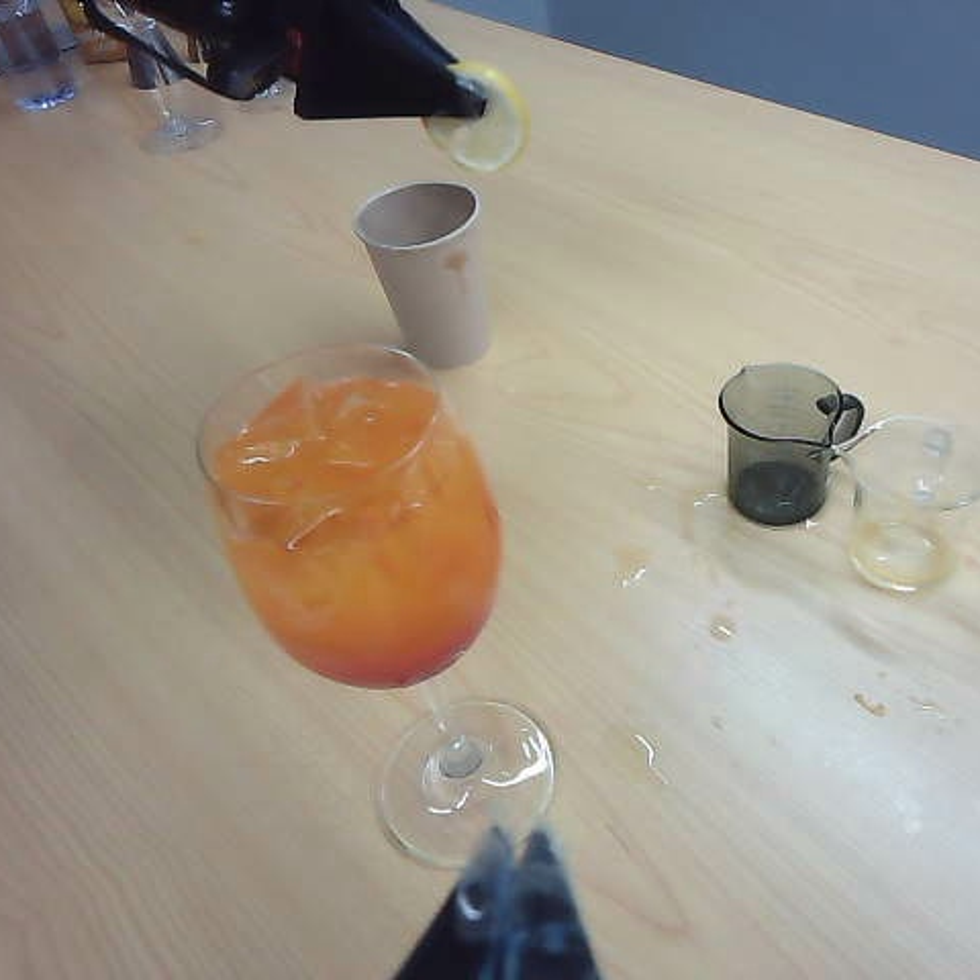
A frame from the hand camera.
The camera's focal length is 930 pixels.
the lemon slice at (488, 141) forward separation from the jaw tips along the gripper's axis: 413 millimeters
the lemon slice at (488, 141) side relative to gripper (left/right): Left
